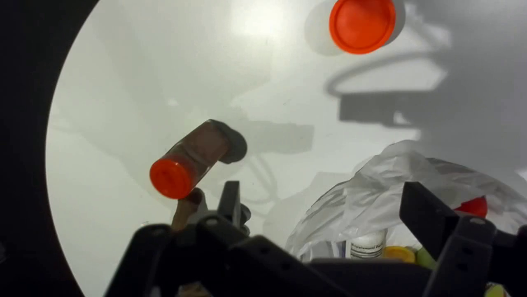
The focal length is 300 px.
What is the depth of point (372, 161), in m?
0.335
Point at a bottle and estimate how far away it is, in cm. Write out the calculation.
Pixel: (182, 167)
Edge pixels: (177, 142), (206, 172)
Span in pixels = √((206 − 177)² + (172 − 142)²) = 42 px
Physical span ≈ 4.1 cm
Distance from the camera = focal length × physical span / span in pixels = 300 × 4.1 / 42 = 29.3 cm
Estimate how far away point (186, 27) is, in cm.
32.8
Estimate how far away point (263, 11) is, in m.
0.304
